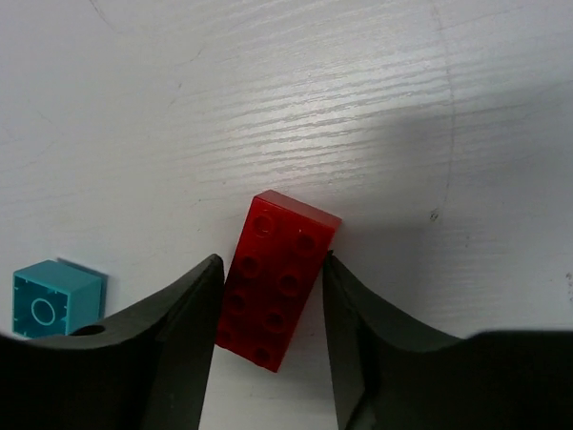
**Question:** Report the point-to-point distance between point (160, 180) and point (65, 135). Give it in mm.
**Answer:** 53 mm

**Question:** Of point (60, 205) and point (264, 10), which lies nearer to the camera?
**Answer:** point (264, 10)

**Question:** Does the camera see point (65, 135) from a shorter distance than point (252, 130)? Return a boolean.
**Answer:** false

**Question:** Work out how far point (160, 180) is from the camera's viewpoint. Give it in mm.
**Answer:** 163 mm

